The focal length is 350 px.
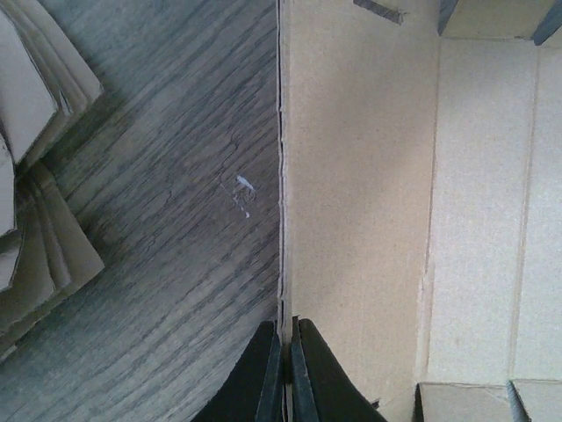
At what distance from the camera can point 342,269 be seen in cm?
14.9

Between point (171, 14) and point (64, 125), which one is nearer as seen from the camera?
point (64, 125)

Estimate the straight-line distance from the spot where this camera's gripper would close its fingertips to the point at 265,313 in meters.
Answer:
0.096

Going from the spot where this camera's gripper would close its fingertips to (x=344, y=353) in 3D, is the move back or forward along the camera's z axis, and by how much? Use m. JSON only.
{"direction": "forward", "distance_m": 0.061}

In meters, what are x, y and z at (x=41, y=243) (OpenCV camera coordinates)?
(-0.121, 0.014, 0.169)

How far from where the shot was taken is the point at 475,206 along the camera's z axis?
0.165 meters

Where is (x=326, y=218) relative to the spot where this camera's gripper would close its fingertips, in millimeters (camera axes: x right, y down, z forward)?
(16, -33, 46)

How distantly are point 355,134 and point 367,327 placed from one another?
0.088m

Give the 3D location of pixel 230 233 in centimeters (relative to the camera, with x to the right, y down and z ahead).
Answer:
(-3.0, 1.1, 18.9)

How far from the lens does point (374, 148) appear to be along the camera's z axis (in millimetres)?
149

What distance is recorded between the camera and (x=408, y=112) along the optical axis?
15.6 centimetres

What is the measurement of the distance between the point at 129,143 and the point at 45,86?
0.153 ft

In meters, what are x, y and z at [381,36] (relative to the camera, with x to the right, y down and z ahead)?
(0.042, -0.076, 0.146)

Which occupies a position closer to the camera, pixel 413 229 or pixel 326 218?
pixel 326 218

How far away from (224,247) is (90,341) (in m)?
0.094

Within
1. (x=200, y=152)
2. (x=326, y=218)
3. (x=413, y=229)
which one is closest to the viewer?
(x=326, y=218)

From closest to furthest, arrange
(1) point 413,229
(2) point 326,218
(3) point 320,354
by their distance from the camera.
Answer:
(3) point 320,354, (2) point 326,218, (1) point 413,229

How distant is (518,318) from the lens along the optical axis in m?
0.172

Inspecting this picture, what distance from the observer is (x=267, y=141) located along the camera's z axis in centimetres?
18.8

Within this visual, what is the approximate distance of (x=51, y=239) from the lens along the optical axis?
173mm

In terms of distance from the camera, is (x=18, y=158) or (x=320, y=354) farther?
(x=18, y=158)

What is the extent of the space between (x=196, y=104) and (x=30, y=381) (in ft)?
0.604

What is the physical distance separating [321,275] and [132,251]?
112 mm

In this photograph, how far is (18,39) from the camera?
0.166m

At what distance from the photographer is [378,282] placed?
6.24 inches

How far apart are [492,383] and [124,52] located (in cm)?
26.7

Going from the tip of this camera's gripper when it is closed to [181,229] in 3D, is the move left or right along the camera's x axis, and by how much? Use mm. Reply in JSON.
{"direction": "left", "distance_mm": 58}
